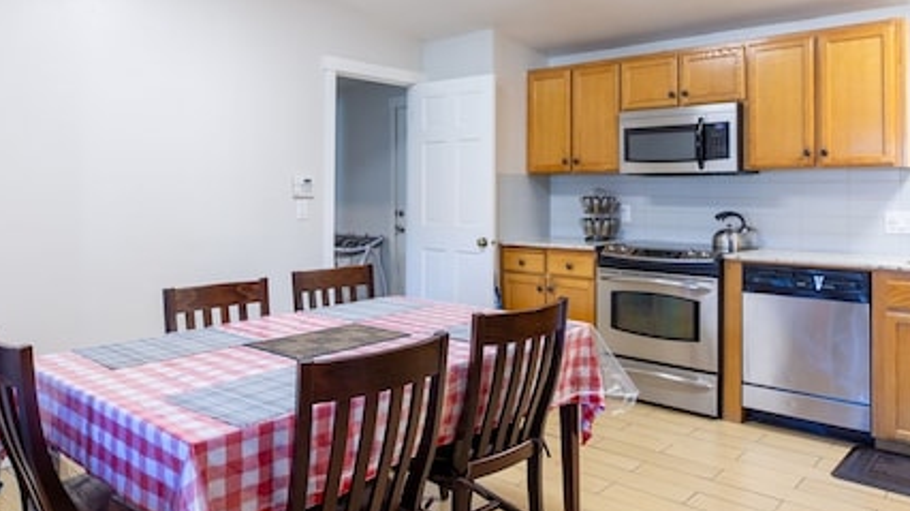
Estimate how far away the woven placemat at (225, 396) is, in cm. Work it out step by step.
Opposite edges: (170, 402), (296, 372)
True size ≈ 31.0 cm
Apparent size = √((296 - 170)² + (402 - 372)²) = 130 px
Focal length ≈ 680 px
Depth = focal length · true size / apparent size = 680 · 31.0 / 130 = 162.2 cm
